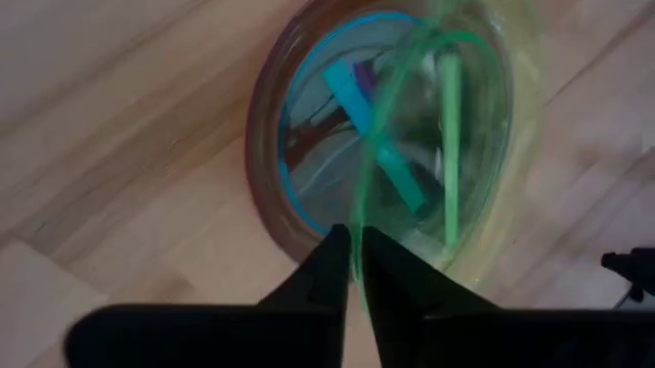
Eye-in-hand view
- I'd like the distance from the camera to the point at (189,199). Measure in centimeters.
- approx. 13.9 cm
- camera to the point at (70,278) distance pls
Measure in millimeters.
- approx. 129 mm
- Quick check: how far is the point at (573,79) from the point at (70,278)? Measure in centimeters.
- approx. 31.3 cm
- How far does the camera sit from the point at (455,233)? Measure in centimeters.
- approx. 22.4 cm
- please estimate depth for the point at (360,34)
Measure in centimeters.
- approx. 14.8 cm
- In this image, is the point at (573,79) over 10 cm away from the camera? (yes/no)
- yes
